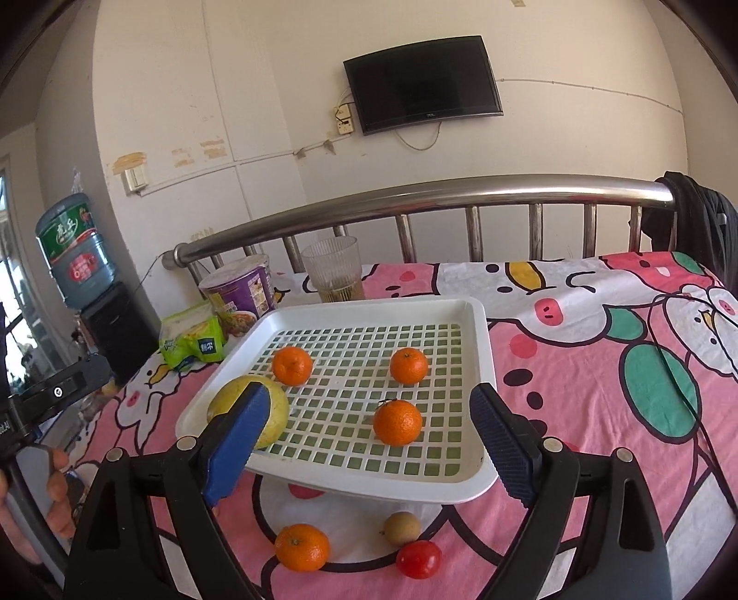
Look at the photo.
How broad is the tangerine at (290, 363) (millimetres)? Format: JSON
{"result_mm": 44}

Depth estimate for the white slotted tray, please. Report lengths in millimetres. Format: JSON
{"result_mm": 226}

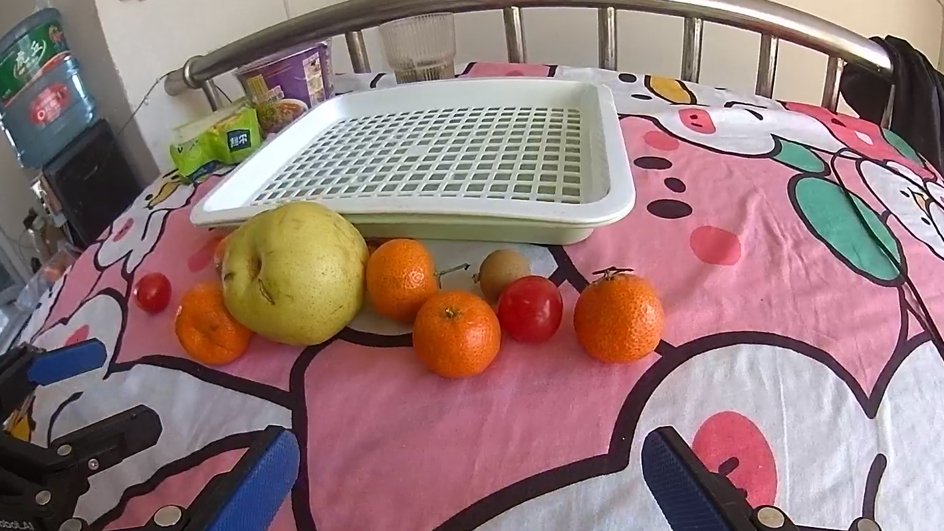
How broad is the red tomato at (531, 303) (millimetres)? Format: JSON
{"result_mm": 28}

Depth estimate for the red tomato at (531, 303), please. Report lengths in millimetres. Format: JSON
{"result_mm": 171}

